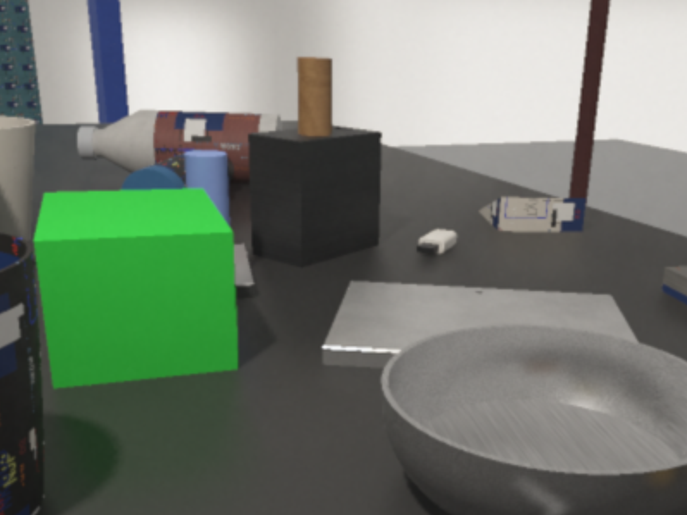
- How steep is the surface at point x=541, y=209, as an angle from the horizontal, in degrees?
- 90°
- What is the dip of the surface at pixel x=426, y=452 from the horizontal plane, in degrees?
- 86°
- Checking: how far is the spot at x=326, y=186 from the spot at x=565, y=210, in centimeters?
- 21.1 cm
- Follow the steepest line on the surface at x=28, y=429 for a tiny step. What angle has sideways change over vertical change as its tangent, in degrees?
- 5°
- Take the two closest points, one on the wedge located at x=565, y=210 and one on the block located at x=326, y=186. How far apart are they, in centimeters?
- 10.8 cm
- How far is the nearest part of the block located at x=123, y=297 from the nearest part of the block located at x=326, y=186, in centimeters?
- 8.5 cm
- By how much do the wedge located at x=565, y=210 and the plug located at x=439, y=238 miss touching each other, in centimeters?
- 6.1 cm
